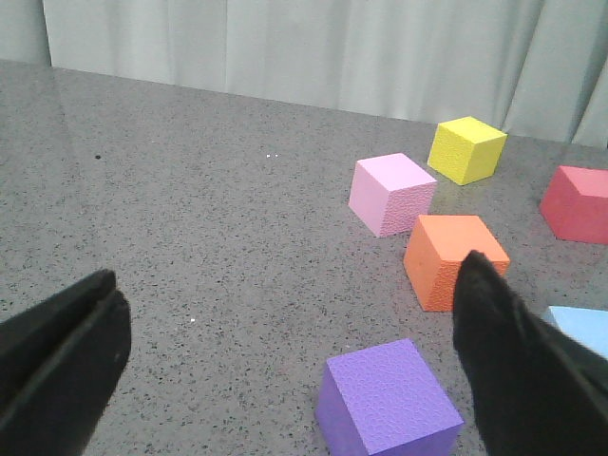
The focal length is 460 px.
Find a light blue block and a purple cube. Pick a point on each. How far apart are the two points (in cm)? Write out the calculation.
Light blue block: pixel (581, 330), depth ≈ 32.8 cm
Purple cube: pixel (388, 399), depth ≈ 26.8 cm
Gap across the image ≈ 14.8 cm
Depth gap = 32.8 - 26.8 = 6.0 cm
Total distance = √(gap across the image² + depth gap²) = √(14.8² + 6.0²) = 16.0 cm
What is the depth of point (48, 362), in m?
0.071
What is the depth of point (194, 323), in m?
0.372
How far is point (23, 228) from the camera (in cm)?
44.3
